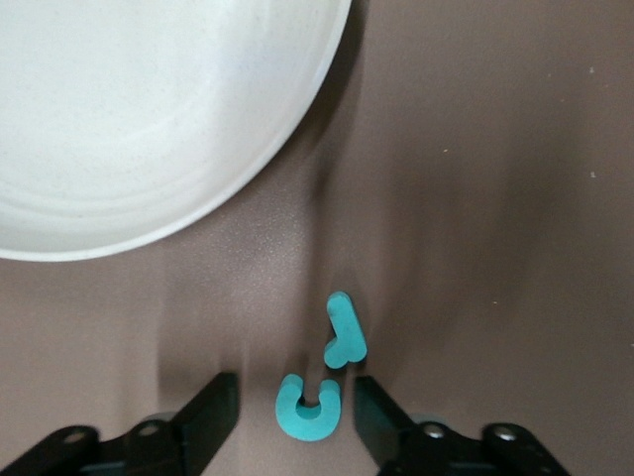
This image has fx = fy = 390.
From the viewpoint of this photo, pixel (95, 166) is 143 mm away.
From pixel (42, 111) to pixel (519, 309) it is 195 mm.
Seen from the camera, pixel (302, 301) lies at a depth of 149 mm.
